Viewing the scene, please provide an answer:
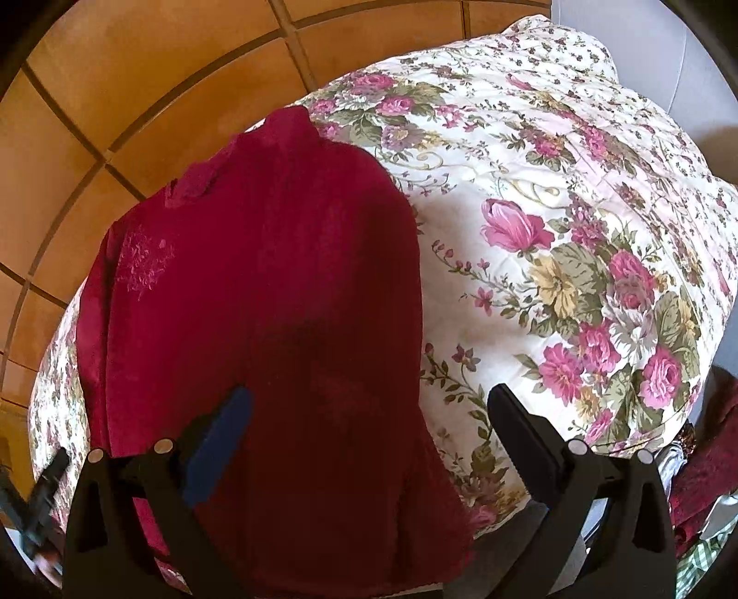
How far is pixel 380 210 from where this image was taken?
207mm

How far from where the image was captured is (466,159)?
0.27 meters

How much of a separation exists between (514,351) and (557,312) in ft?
0.16

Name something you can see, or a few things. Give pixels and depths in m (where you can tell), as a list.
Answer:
- flowered quilt (577, 231): 0.203 m
- dark red garment (258, 323)

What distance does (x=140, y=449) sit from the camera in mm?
188

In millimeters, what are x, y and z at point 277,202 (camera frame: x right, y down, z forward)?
(-77, -92, 226)

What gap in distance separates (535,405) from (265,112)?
621mm

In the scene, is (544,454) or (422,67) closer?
(544,454)

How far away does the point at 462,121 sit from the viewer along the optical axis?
30.4cm

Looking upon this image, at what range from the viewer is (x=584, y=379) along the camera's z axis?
0.529 ft

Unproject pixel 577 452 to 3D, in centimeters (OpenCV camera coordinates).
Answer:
(6.1, 4.1, 5.8)

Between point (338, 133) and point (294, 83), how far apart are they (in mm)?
239

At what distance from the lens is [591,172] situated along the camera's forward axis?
228mm

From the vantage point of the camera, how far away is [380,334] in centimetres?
17.3

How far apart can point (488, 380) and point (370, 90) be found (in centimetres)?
46.4

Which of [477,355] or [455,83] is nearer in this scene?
[477,355]

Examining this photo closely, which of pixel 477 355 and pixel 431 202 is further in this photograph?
pixel 431 202

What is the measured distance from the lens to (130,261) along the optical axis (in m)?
0.28
